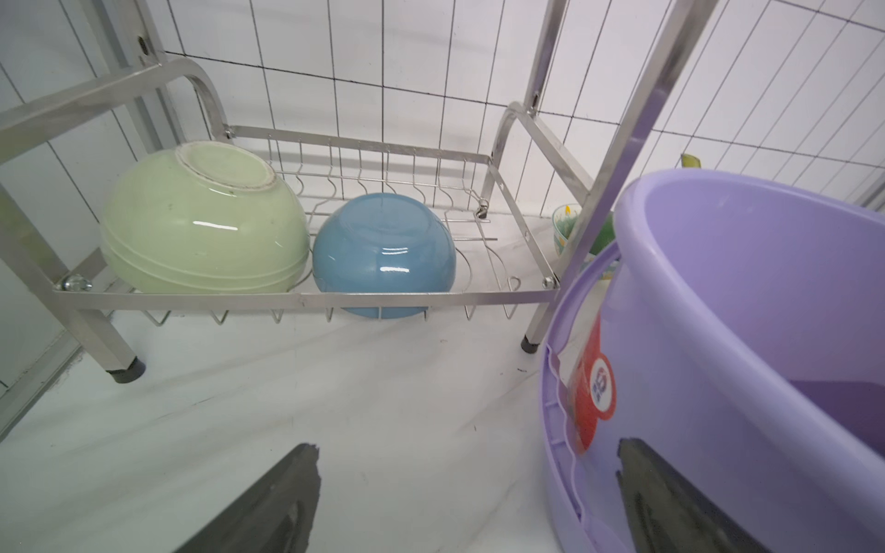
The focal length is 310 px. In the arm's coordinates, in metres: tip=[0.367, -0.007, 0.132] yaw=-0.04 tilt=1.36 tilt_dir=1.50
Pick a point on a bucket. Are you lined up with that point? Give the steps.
Bucket: at (743, 296)
Going straight down, the gripper lands: below the image
Offset right in the image ≈ 0.172 m
Offset up in the image ≈ 0.096 m
Image right, in the arm's axes = (cos(yaw), sin(yaw)) = (cos(-0.04), sin(-0.04)) = (0.999, -0.040)
Image up, in the arm's axes = (-sin(yaw), cos(yaw)) = (0.040, 0.999)
Move = offset right · image right + offset up · image up = 0.172 · (0.999, -0.040) + 0.096 · (0.040, 0.999) = (0.176, 0.089) m
Goal = tip + move = (0.367, -0.007) + (0.176, 0.089) = (0.543, 0.082) m
Length of the move = √(0.176² + 0.089²) = 0.197 m
Lined up (within 0.02 m)? 0.197 ≥ 0.02, so no
